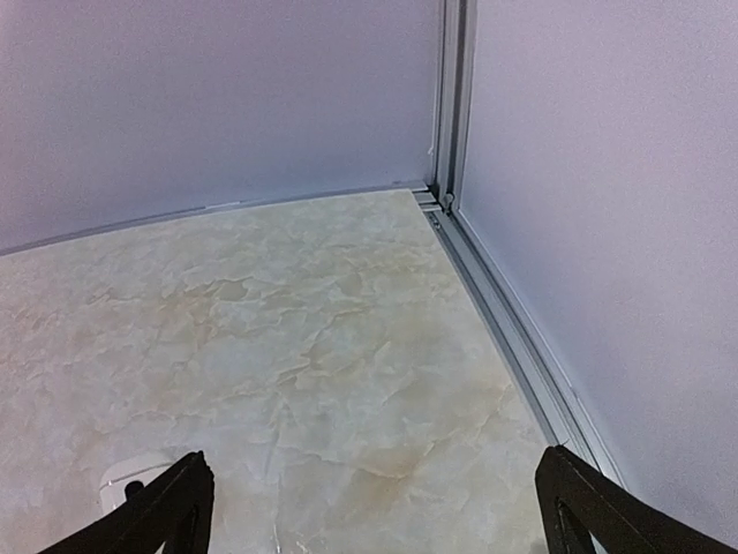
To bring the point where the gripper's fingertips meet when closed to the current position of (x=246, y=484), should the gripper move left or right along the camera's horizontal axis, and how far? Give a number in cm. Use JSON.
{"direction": "left", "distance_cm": 7.0}

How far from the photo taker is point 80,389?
22.6cm

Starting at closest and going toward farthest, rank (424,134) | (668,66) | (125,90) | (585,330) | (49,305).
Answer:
(668,66), (585,330), (49,305), (125,90), (424,134)

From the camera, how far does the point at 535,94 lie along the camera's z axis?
269 mm

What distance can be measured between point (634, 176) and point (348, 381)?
8.40 inches

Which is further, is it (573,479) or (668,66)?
(668,66)

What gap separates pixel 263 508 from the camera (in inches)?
7.01

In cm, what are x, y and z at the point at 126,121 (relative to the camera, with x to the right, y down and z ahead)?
(-26.8, -16.9, 35.2)

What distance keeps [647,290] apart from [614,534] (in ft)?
0.568

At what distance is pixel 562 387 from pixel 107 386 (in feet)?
1.052

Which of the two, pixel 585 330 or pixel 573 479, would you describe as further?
pixel 585 330

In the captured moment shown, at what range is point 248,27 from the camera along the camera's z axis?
0.325 metres

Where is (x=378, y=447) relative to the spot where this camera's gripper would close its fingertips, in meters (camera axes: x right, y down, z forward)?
(0.003, 0.044, 0.115)

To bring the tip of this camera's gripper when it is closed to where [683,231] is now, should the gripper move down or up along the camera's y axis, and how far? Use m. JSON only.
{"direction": "up", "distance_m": 0.075}

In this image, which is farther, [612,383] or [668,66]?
[612,383]

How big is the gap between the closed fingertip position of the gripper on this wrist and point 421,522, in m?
0.112

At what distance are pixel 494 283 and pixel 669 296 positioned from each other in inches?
6.89

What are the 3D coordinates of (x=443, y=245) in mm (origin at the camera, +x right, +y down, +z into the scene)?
(67, -28, 360)

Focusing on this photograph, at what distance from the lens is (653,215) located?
17.4 centimetres

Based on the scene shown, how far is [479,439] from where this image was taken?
0.209 metres

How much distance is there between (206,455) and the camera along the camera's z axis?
0.200 m

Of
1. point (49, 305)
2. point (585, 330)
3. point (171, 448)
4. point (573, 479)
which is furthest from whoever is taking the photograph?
point (49, 305)

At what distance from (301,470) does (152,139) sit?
0.373 metres

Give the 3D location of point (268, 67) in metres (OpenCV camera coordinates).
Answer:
(-0.105, -0.214, 0.357)

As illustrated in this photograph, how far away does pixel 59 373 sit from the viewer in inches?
9.21

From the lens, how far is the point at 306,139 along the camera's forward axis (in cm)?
41.8

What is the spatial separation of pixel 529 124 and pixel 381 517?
11.70 inches
